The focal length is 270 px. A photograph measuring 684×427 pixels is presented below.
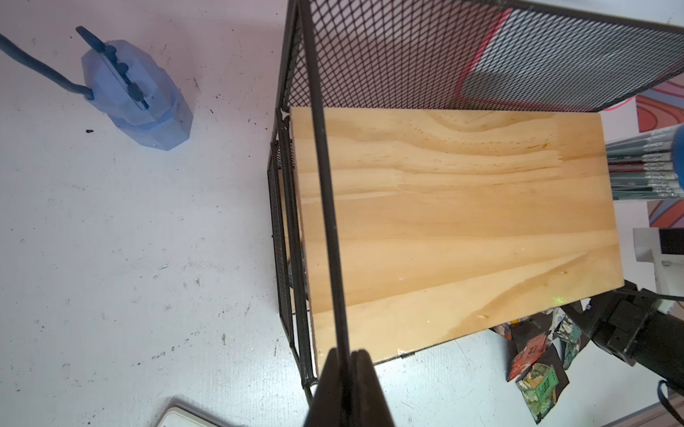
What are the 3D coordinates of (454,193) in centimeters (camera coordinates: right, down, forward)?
(7.9, -1.3, 19.1)

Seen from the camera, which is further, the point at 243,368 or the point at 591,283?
the point at 243,368

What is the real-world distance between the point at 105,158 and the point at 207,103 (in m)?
0.110

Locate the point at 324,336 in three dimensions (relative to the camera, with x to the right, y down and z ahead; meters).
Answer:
(-0.010, 0.070, 0.166)

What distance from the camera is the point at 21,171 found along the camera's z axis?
0.821 ft

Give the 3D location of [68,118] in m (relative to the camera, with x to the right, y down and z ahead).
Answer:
(-0.262, -0.085, 0.262)

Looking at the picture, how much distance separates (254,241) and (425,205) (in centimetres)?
20.1

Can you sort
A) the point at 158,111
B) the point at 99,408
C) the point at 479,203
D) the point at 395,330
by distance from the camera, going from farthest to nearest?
the point at 99,408 > the point at 158,111 > the point at 479,203 > the point at 395,330

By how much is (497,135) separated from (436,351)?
0.278 metres

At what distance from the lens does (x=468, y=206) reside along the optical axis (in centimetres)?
19.3

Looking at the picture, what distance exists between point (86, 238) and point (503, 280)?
1.202ft

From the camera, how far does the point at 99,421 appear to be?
0.845 feet

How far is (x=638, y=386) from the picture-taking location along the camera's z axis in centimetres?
48.2

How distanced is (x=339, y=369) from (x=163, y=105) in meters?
0.237

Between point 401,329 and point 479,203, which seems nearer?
point 401,329

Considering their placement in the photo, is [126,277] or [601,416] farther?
[601,416]

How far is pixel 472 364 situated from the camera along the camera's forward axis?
0.380 meters

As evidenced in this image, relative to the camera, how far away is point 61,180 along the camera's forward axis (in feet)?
0.849

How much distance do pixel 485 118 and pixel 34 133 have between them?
15.61 inches

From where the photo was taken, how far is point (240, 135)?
30.9 centimetres

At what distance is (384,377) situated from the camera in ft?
1.120

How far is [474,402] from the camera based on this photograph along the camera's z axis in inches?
14.88

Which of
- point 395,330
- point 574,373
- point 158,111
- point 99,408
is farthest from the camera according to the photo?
point 574,373
